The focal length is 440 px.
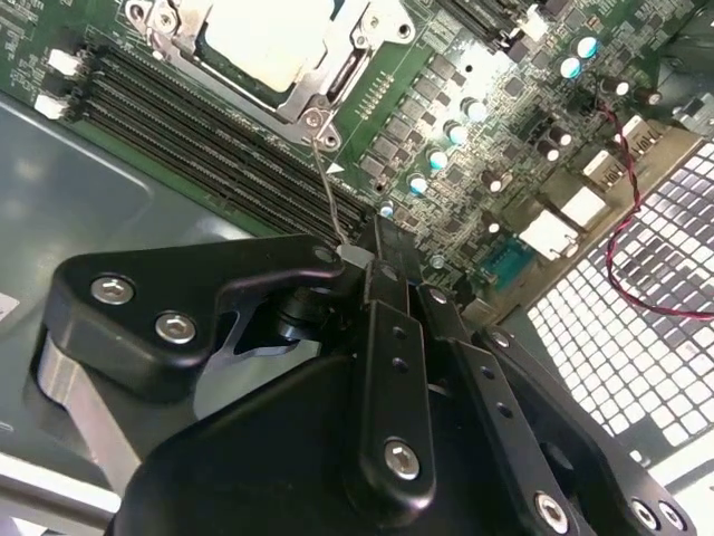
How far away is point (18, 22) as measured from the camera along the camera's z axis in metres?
0.18

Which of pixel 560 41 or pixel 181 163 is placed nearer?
pixel 560 41

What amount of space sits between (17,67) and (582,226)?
26.1 centimetres

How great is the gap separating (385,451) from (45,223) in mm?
232

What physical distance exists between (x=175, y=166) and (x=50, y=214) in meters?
0.07

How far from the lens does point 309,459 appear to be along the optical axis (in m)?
0.06

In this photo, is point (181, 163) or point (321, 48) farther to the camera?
point (181, 163)

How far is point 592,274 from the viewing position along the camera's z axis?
0.619ft

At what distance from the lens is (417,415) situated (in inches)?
2.85

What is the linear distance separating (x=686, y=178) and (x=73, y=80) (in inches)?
9.94

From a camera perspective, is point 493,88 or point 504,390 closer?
point 504,390

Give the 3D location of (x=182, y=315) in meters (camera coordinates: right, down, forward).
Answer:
(-0.029, 0.008, 0.074)

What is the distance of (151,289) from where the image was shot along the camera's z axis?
0.08 meters

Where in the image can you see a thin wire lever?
[326,184]

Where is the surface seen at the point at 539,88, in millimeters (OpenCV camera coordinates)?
(83, -80, 197)

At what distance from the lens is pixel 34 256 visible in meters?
0.24

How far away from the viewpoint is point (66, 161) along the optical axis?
0.666 ft

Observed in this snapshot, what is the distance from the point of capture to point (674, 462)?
0.12m
